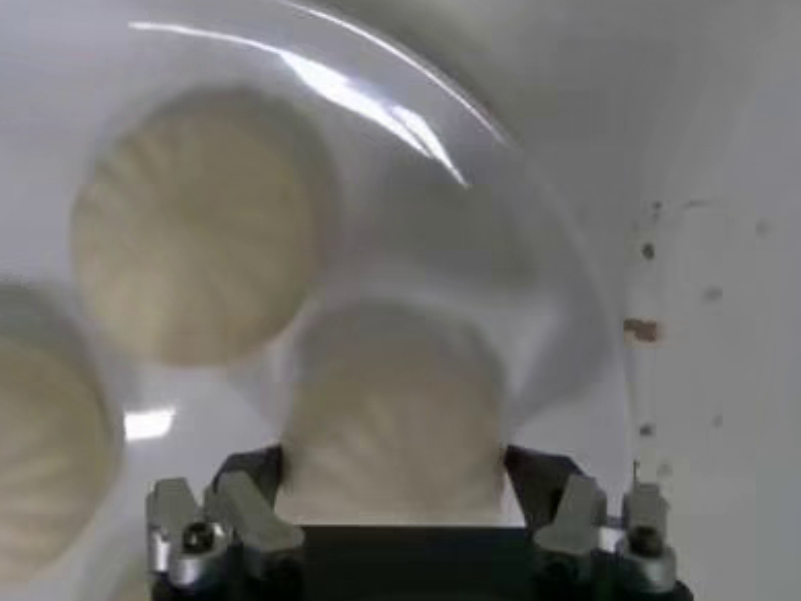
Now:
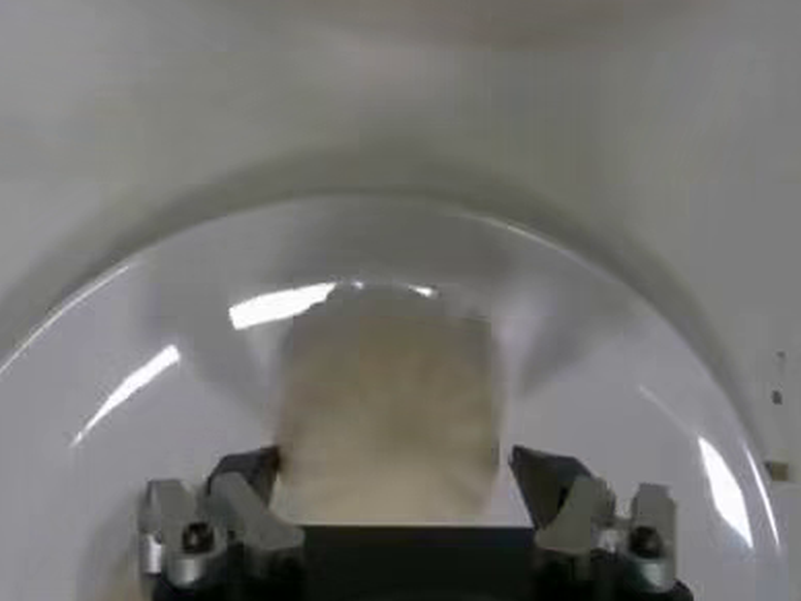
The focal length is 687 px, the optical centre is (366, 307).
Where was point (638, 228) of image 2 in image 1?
[507, 55]
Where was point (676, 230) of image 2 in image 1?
[549, 60]
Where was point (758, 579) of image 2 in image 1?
[606, 437]
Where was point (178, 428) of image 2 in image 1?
out of view
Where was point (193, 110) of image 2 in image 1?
out of view
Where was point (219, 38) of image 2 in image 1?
out of view
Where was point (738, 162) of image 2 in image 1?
out of view
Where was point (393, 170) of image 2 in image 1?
out of view
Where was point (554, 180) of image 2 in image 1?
out of view
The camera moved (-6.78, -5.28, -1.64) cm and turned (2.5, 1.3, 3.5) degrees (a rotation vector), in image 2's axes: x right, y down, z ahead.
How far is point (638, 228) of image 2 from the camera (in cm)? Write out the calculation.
In image 1: (507, 55)
Lens distortion: small
With the camera's turn undone = (507, 55) rotated by (-2.5, -1.3, -3.5) degrees = (474, 82)
Parallax in x = 474 − 638 = -164 px
Pixels from centre = 474 − 366 = 108 px
Depth = (focal length × move right − pixels from centre × move ahead) / parallax = (687 × (-6.78) − 108 × (-1.64)) / (-164) = (-4657.86 − (-177.12)) / (-164) = -4480.74 / (-164) = 27.3 cm
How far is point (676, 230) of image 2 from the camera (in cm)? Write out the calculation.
In image 1: (549, 60)
Lens distortion: small
With the camera's turn undone = (549, 60) rotated by (-2.5, -1.3, -3.5) degrees = (516, 85)
Parallax in x = 516 − 676 = -160 px
Pixels from centre = 516 − 366 = 150 px
Depth = (focal length × move right − pixels from centre × move ahead) / parallax = (687 × (-6.78) − 150 × (-1.64)) / (-160) = (-4657.86 − (-246)) / (-160) = -4411.86 / (-160) = 27.6 cm
